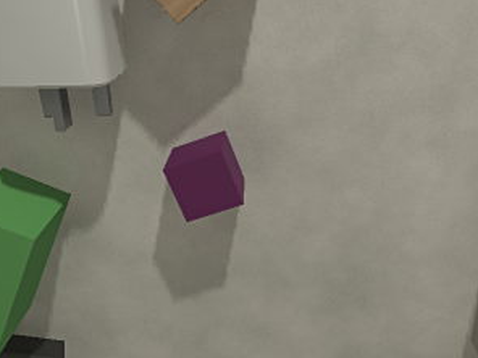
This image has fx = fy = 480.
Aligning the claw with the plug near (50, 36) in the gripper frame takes 2.6 in left and 1.9 in up.
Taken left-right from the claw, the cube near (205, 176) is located 0.7 in left.
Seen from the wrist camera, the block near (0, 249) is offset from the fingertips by 3.9 in left.
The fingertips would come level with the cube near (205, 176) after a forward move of 3.7 in.
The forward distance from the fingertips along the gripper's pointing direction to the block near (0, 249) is 3.0 in.
